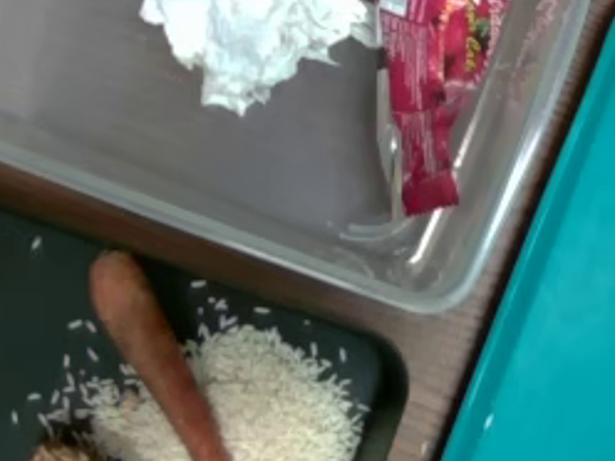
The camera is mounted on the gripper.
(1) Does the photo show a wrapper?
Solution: yep
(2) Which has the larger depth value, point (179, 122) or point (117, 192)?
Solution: Point (179, 122), by depth.
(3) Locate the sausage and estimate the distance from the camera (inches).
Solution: (159, 373), 14.6 in
